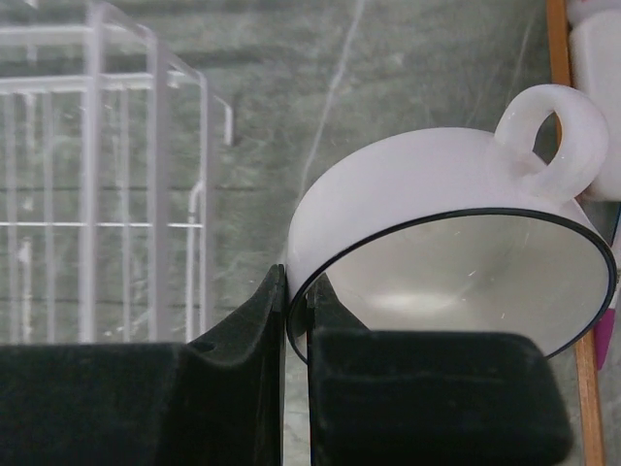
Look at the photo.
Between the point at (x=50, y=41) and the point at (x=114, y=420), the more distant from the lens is the point at (x=50, y=41).
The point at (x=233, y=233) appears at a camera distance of 10.9in.
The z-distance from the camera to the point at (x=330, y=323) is 3.5in.
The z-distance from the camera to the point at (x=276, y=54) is 10.5in.
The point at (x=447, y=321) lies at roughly 6.3in from the camera.
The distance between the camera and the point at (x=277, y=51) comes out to 10.5in.
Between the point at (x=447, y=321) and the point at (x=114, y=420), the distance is 5.9in.
